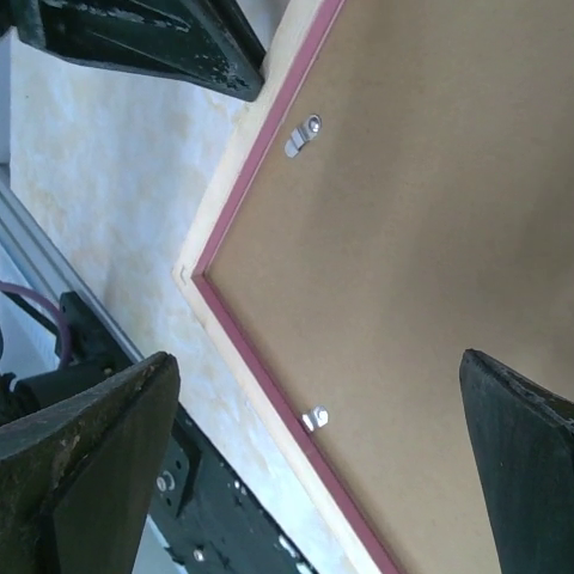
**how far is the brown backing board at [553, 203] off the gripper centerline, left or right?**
2.8 inches to the right

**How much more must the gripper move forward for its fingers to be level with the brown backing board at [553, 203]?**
1.7 inches

